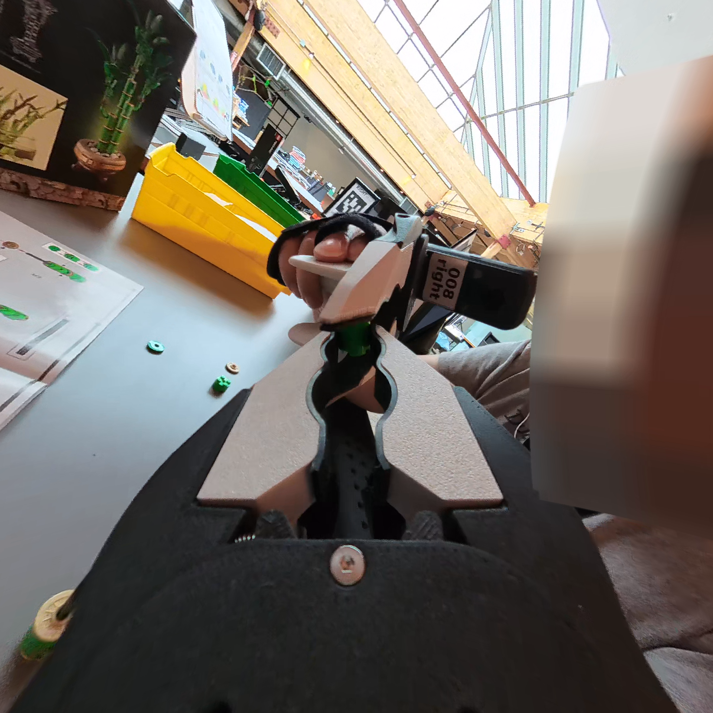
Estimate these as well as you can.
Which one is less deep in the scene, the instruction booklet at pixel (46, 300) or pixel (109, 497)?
pixel (109, 497)
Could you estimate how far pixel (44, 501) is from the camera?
17.2 cm
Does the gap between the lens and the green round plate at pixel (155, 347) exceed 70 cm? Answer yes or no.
no
